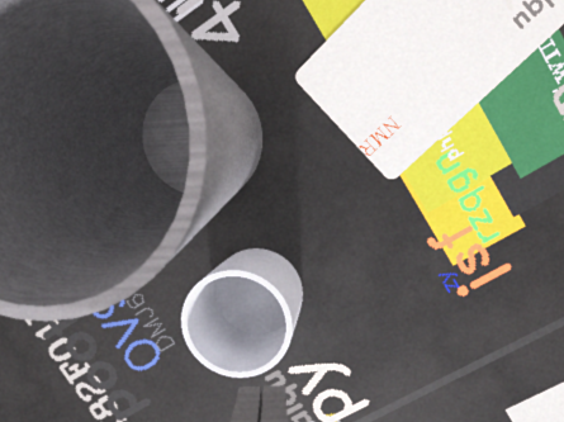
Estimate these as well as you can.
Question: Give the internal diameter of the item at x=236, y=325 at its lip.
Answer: 3.4 cm

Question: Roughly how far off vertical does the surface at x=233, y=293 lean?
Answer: 90 degrees

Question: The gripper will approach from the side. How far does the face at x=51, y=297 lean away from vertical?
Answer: 6 degrees

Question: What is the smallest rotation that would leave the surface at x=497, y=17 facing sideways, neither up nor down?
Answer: 90 degrees

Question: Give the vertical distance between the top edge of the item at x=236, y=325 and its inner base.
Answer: 3.4 cm

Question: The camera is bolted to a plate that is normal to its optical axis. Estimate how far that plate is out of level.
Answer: 12 degrees

